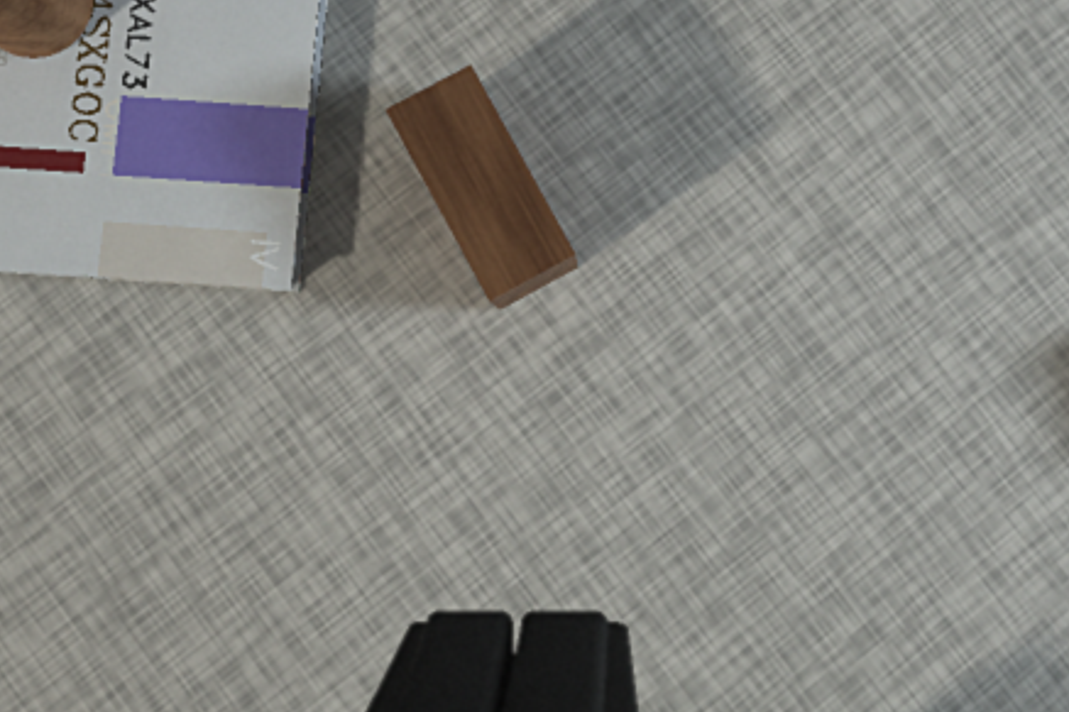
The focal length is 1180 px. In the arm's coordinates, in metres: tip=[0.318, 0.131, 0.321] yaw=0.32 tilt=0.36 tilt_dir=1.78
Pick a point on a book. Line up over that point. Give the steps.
Book: at (74, 130)
Where the gripper would land: (571, 494)
Gap right in the picture ≈ -0.143 m
Gap up in the picture ≈ 0.105 m
Picture right, in the arm's axes = (cos(yaw), sin(yaw)) = (cos(0.32), sin(0.32)) = (0.949, 0.315)
Picture up, in the arm's axes = (-sin(yaw), cos(yaw)) = (-0.315, 0.949)
Move = gap right * picture right + gap up * picture up = -0.143 * (0.949, 0.315) + 0.105 * (-0.315, 0.949) = (-0.169, 0.055) m
Target = tip + move = (0.318, 0.131) + (-0.169, 0.055) = (0.149, 0.186) m
Distance to move = sqrt((-0.169)^2 + 0.055^2) = 0.178 m
Already lined up (within 0.02 m)? 0.178 >= 0.02, so no
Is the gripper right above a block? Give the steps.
Block: at (483, 187)
Where the gripper would land: (571, 494)
Gap right in the picture ≈ -0.024 m
Gap up in the picture ≈ 0.085 m
Picture right, in the arm's axes = (cos(yaw), sin(yaw)) = (cos(0.32), sin(0.32)) = (0.949, 0.315)
Picture up, in the arm's axes = (-sin(yaw), cos(yaw)) = (-0.315, 0.949)
Move = gap right * picture right + gap up * picture up = -0.024 * (0.949, 0.315) + 0.085 * (-0.315, 0.949) = (-0.050, 0.073) m
Target = tip + move = (0.318, 0.131) + (-0.050, 0.073) = (0.268, 0.204) m
Distance to move = sqrt((-0.050)^2 + 0.073^2) = 0.088 m
Lined up (within 0.02 m)? 0.088 >= 0.02, so no
